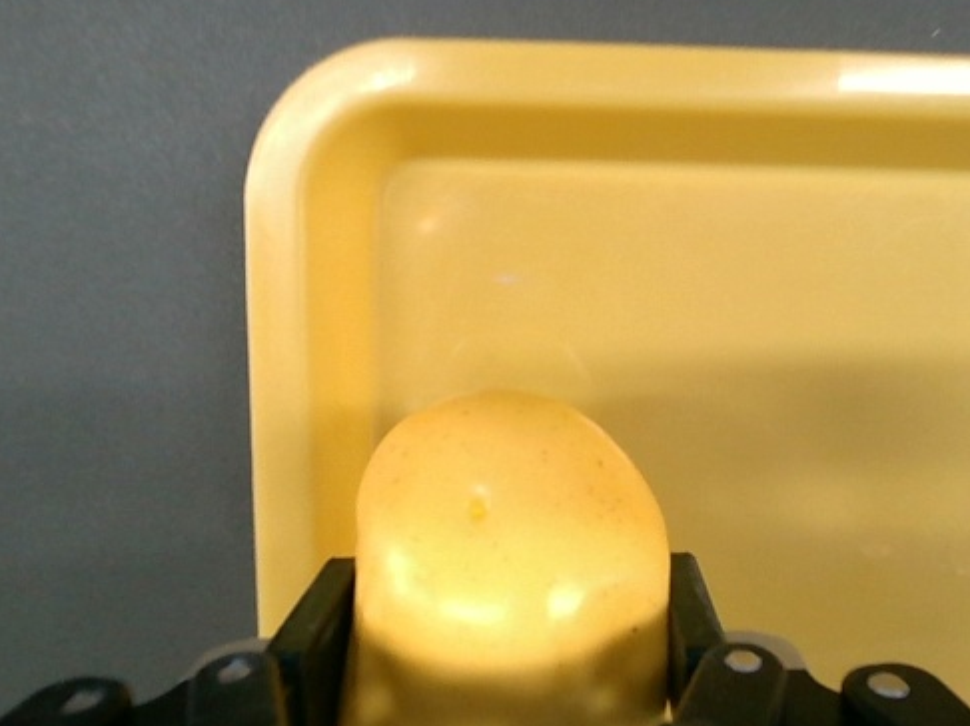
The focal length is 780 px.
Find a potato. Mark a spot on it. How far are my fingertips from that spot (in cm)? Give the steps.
Where the fingertips would meet: pixel (512, 625), depth ≈ 16.4 cm
Potato: pixel (509, 585), depth ≈ 12.6 cm
Ahead = object depth - fingertip depth = 12.6 - 16.4 = -3.8 cm
Right of the fingertips ≈ 0.2 cm
Down from the fingertips ≈ -2.1 cm
Total distance = sqrt(ahead^2 + right^2 + down^2) = sqrt((-3.8)^2 + 0.2^2 + (-2.1)^2) = 4.3 cm
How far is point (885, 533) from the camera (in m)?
0.225
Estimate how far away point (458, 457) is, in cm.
13.8
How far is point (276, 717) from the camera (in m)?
0.098
